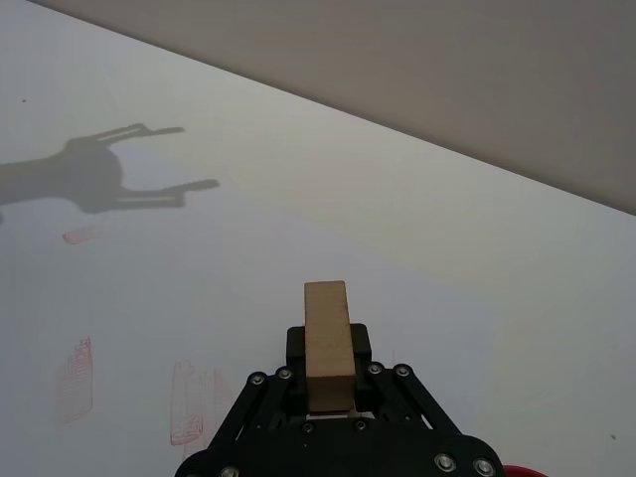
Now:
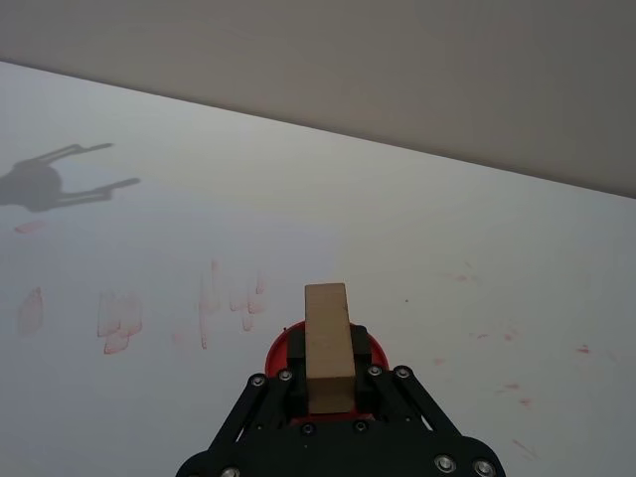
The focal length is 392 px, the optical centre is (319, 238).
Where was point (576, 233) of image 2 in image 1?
out of view
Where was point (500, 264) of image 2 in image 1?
out of view
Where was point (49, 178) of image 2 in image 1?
[107, 166]
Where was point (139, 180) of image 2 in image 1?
[217, 182]
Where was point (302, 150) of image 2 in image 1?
[416, 164]
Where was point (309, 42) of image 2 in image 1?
[442, 27]
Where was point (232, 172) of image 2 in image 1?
[333, 185]
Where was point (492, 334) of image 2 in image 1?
out of view
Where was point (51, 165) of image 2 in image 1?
[110, 148]
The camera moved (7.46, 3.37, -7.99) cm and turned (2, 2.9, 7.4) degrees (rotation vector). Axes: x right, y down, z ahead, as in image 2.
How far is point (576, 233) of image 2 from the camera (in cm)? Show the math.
Same point in image 1: out of view, so can't triangulate
Depth by eye ~ 32.6 cm
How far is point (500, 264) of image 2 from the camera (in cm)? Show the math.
Same point in image 1: out of view, so can't triangulate
Depth by eye ~ 29.1 cm
